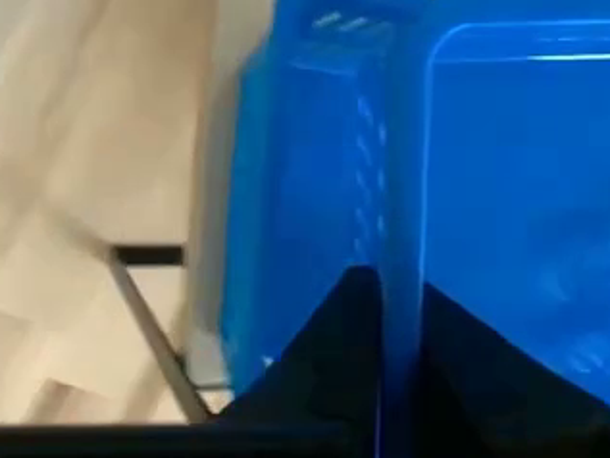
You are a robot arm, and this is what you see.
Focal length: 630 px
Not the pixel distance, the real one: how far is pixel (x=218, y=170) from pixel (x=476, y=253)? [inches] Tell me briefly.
The vector from pixel (x=218, y=170) to pixel (x=476, y=253) has a length of 3.0 inches.
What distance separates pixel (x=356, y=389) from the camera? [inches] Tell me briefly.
Seen from the camera, pixel (x=356, y=389) lies at a depth of 2.6 inches.
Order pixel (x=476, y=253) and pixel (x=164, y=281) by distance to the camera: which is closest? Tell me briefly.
In the depth comparison of pixel (x=476, y=253) and pixel (x=164, y=281), the closer one is pixel (x=476, y=253).
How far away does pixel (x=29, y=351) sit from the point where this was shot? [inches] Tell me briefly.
Seen from the camera, pixel (x=29, y=351) lies at a depth of 12.2 inches.
